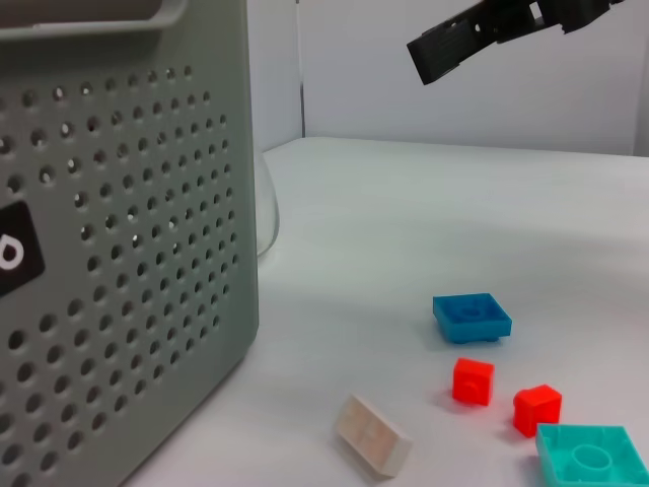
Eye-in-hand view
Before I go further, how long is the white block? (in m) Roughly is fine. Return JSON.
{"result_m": 0.03}

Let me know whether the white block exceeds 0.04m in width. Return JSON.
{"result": false}

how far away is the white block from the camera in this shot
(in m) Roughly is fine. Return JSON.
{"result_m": 0.23}

